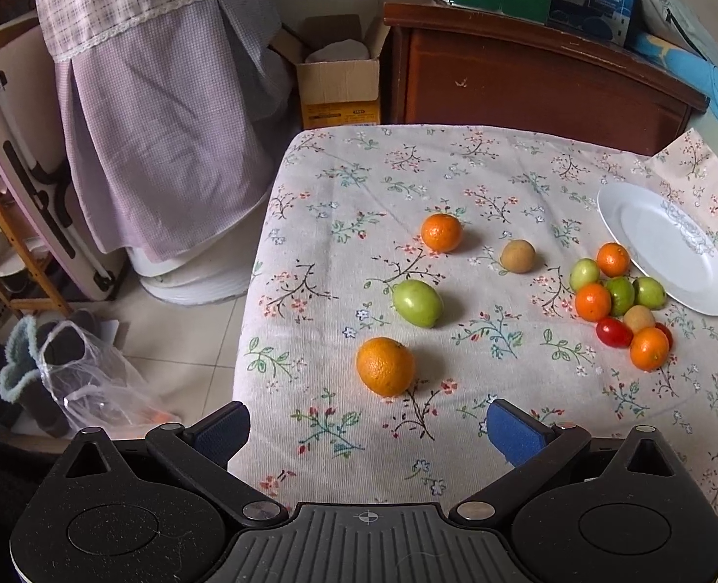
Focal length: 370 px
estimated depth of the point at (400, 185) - 13.9 inches
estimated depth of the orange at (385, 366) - 7.6 inches
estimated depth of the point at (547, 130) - 16.6 inches
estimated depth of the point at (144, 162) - 17.8 inches
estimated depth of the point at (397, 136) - 16.3 inches
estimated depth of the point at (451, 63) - 14.3 inches
